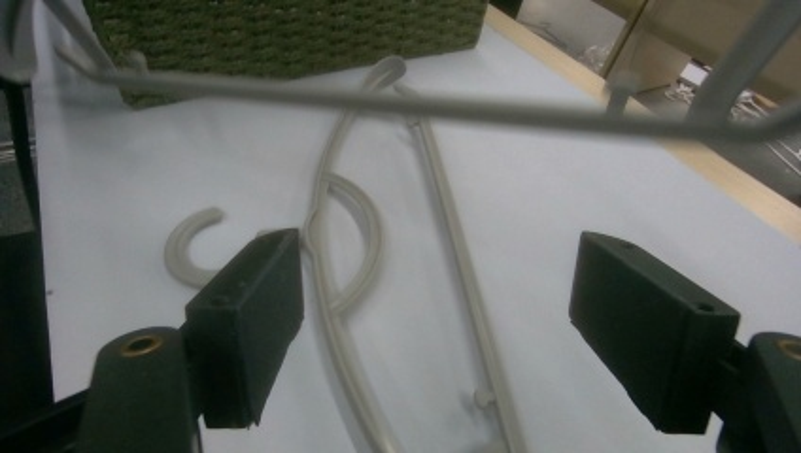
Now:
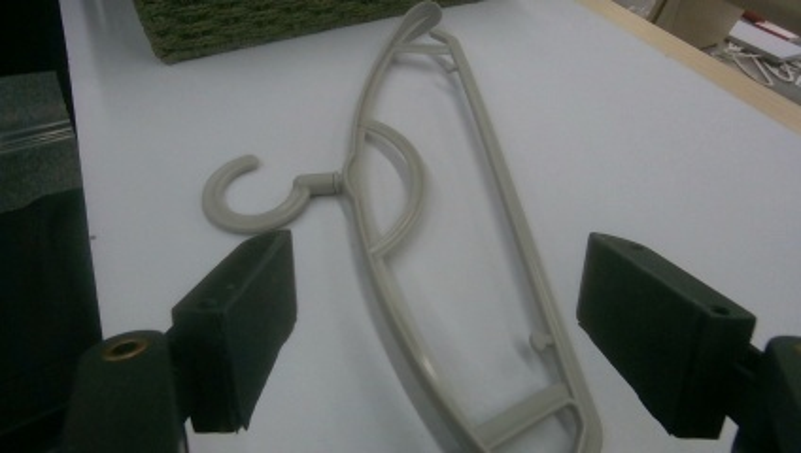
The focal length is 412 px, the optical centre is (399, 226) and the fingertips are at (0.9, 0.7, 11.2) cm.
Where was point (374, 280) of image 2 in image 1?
[330, 336]
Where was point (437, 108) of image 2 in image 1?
[397, 162]
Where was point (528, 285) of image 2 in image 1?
[474, 341]
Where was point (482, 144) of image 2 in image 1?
[439, 198]
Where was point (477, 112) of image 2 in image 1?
[434, 167]
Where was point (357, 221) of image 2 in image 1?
[316, 277]
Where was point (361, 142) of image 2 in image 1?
[324, 195]
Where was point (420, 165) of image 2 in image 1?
[378, 219]
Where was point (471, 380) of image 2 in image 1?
[418, 436]
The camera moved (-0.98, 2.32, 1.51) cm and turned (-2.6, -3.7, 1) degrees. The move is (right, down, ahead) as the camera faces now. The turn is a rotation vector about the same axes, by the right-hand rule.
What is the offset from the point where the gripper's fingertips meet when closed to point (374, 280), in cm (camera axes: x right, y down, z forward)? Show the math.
Match in image 1: (330, 336)
Lens distortion: small
Corrected for the turn = (330, 336) rotated by (2.6, 3.7, -1) degrees = (359, 316)
Shift in y = 316 - 280 = 36 px
Pixels from centre = 316 - 226 = 90 px
Depth = (focal length * move down - pixels from centre * move ahead) / shift = (412 * 2.32 - 90 * 1.51) / 36 = (955.84 - 135.9) / 36 = 819.94 / 36 = 22.8 cm
Right of the camera = (x - centre x) * depth / focal length = (374 - 399) * 22.8 / 412 = -1.4 cm
Down from the camera = (y - centre y) * depth / focal length = (280 - 226) * 22.8 / 412 = 3.0 cm
From the fingertips = (right, down, depth) - fingertips = (-1.4, 3.0, 22.8) - (0.9, 0.7, 11.2) = (-2.3, 2.3, 11.6) cm
Would closing now pinch that exact spot? no
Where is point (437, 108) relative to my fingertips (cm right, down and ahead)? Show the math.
Match in image 1: (397, 162)
Lens distortion: small
Corrected for the turn = (397, 162) rotated by (2.6, 3.7, -1) degrees = (422, 142)
Shift in y = 142 - 108 = 34 px
Pixels from centre = 142 - 226 = -84 px
Depth = (focal length * move down - pixels from centre * move ahead) / shift = (412 * 2.32 - (-84) * 1.51) / 34 = (955.84 - (-126.84)) / 34 = 1082.68 / 34 = 31.8 cm
Right of the camera = (x - centre x) * depth / focal length = (437 - 399) * 31.8 / 412 = 2.9 cm
Down from the camera = (y - centre y) * depth / focal length = (108 - 226) * 31.8 / 412 = -9.1 cm
From the fingertips = (right, down, depth) - fingertips = (2.9, -9.1, 31.8) - (0.9, 0.7, 11.2) = (2.0, -9.8, 20.6) cm
Would closing now pinch that exact spot? no
